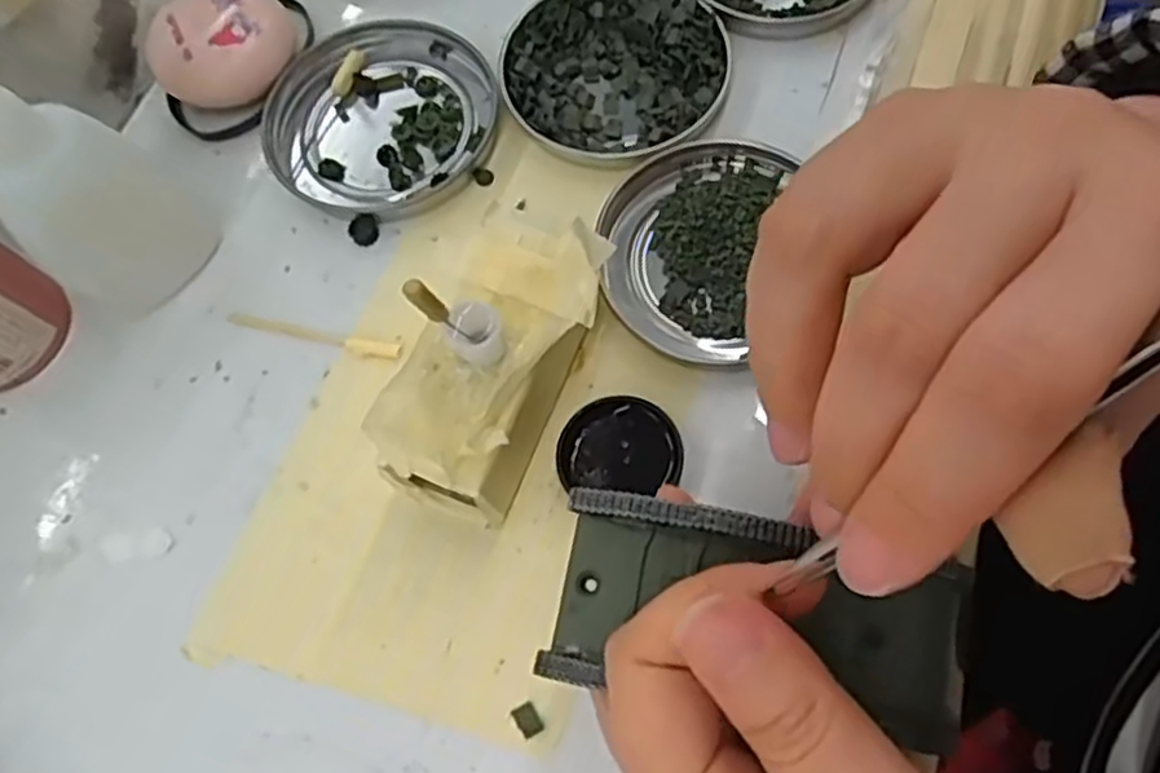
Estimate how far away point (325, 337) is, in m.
0.27
